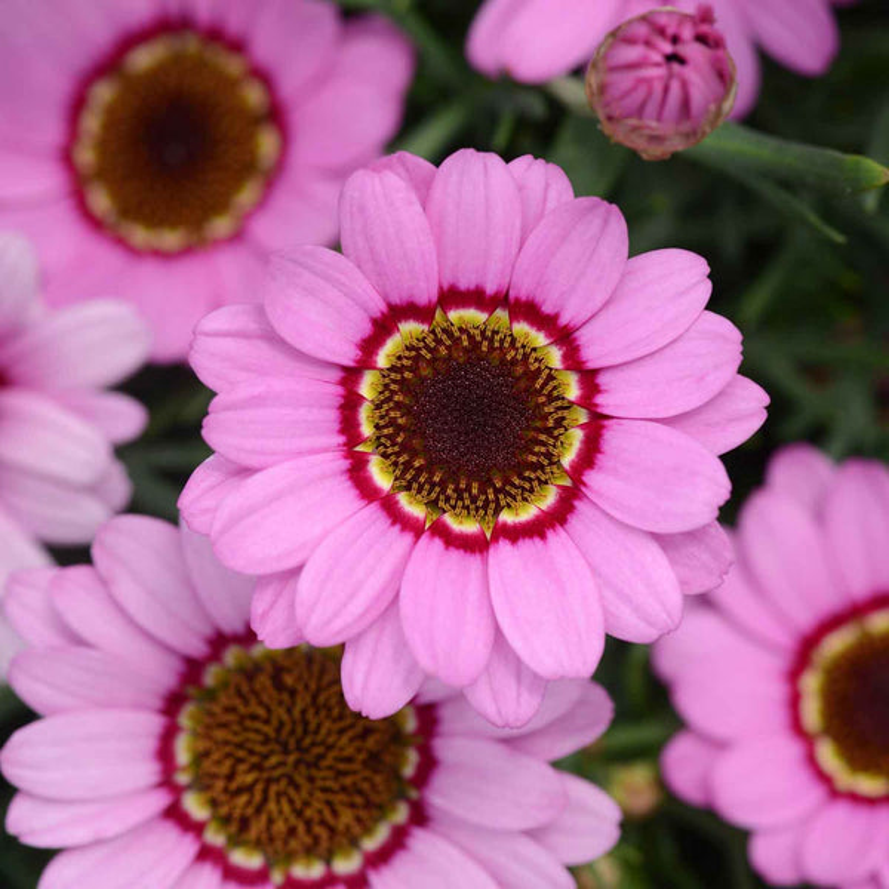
distance camera the flower center disc at [292, 762]
Report lengths in cm. Tell me briefly.
Roughly 20.1 centimetres from the viewpoint.
How far is the flower center disc at [292, 762] away from the pink flower petal at [82, 818]? Report lengths in cm. Tell me briefly.
approx 2.4 centimetres
Which one's nearer, point [639, 334] or point [317, 102]? Tell me briefly.
Should be point [639, 334].
Camera-wise, the pink flower petal at [82, 818] or point [876, 701], which is closer? Tell me briefly.
The closer one is the pink flower petal at [82, 818].
